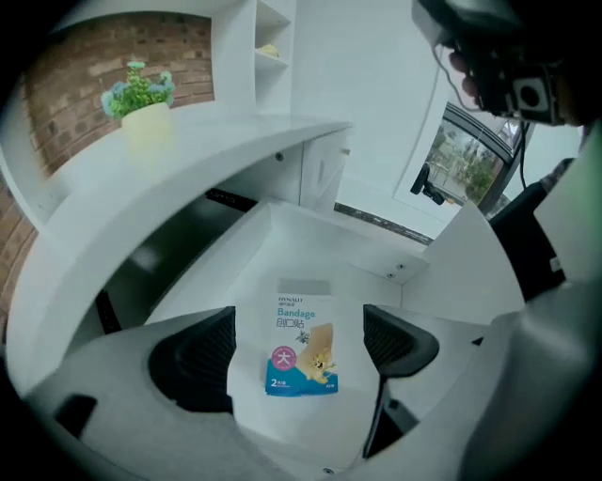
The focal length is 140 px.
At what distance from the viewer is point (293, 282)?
0.238 metres

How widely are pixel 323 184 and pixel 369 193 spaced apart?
86.1cm

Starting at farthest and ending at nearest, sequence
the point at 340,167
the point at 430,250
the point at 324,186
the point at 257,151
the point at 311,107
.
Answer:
1. the point at 311,107
2. the point at 340,167
3. the point at 324,186
4. the point at 430,250
5. the point at 257,151

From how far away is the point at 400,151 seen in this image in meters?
0.731

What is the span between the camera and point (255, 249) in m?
0.260

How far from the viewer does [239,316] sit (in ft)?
0.636

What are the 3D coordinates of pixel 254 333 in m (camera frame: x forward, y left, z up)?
(0.179, 0.066, -0.142)

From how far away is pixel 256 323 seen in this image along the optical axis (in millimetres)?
189

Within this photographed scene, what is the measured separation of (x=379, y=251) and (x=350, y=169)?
941mm

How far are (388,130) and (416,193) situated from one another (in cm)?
49.6

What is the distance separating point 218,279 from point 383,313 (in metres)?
0.206

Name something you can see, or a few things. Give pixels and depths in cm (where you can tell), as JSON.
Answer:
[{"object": "blue-and-white bandage packet", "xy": [303, 354]}, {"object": "open white drawer", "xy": [316, 246], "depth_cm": 26.7}]

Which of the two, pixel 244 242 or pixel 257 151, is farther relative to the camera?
pixel 244 242

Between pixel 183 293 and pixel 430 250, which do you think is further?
pixel 430 250

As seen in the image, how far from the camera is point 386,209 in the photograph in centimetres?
105.0

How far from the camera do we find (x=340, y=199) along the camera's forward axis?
3.823 ft

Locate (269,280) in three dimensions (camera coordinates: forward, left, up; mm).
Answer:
(237, 52, -75)

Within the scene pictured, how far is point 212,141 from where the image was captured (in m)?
0.089
